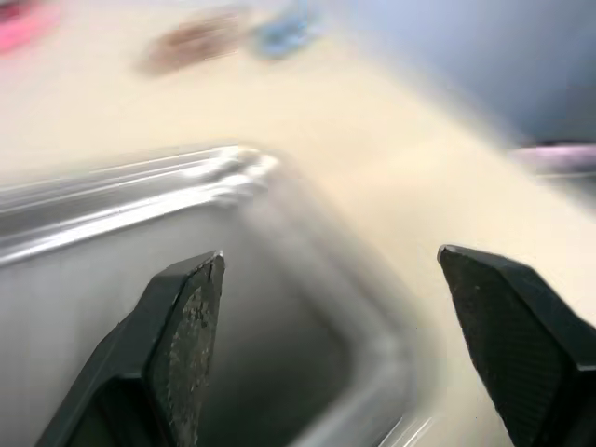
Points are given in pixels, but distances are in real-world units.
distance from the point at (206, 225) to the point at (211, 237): 1.1 cm
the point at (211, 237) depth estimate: 26.6 cm
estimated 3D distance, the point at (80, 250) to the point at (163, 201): 5.9 cm
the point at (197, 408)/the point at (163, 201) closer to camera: the point at (197, 408)
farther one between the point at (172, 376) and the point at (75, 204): the point at (75, 204)
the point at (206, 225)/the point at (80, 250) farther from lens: the point at (206, 225)
